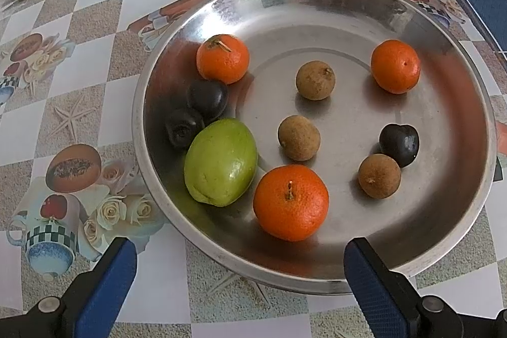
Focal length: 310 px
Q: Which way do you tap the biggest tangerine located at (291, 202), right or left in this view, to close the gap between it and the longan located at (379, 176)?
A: right
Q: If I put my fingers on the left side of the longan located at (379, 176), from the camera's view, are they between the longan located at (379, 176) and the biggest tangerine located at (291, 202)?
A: yes
